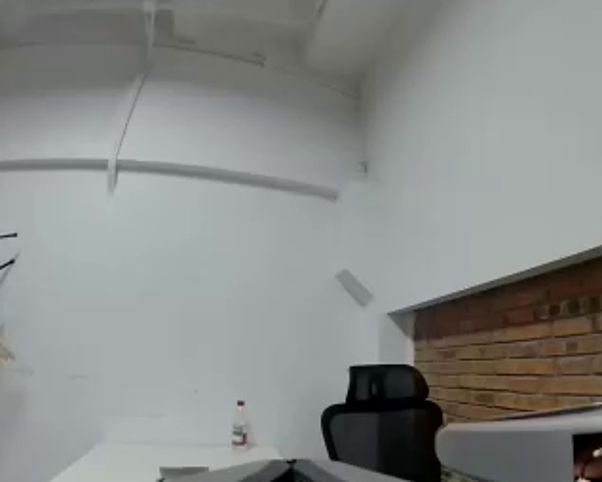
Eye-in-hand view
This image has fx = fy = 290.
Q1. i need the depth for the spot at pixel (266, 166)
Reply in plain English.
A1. I'd say 1.72 metres.

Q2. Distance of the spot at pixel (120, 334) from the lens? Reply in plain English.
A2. Estimated at 1.17 metres.

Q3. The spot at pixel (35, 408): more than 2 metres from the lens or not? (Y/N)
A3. N

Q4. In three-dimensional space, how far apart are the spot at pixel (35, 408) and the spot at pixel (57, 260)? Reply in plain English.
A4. Just about 0.75 metres.

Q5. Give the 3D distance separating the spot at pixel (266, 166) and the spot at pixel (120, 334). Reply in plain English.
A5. It comes to 1.22 metres.

